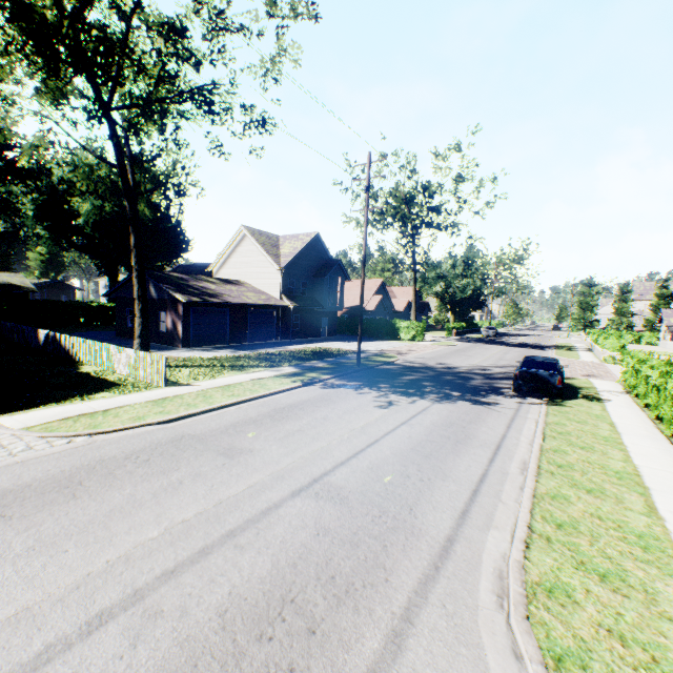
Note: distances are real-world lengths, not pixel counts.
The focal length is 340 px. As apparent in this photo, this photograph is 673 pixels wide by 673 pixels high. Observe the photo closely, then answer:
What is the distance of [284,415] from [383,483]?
4666mm

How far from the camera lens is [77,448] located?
7684mm

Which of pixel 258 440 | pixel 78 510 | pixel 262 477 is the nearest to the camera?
pixel 78 510

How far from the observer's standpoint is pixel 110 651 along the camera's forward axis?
10.9 feet

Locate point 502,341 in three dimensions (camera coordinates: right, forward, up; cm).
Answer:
(2204, 4478, -63)

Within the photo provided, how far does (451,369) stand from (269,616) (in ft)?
61.5

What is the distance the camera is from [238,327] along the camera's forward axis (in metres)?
28.5

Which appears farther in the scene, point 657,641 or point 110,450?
point 110,450

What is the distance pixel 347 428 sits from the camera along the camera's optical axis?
9812 mm

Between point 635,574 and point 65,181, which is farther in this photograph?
point 65,181

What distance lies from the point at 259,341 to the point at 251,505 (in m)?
25.6

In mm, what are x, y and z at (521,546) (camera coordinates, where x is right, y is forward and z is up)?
(2749, 5012, -3124)

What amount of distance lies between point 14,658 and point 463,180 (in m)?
37.1

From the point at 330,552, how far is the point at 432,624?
1568 millimetres

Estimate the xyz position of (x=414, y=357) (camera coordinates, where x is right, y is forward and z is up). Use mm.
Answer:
(5937, 25500, -1554)

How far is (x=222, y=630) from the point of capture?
3.60 metres

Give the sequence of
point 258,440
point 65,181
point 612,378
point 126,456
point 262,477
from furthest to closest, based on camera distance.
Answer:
point 65,181
point 612,378
point 258,440
point 126,456
point 262,477

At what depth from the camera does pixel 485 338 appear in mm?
49625

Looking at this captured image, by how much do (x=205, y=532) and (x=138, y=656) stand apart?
1813 millimetres

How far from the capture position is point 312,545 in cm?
496

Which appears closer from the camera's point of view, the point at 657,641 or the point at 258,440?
the point at 657,641

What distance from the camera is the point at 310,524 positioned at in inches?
214

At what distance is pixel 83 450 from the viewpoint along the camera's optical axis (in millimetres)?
7594
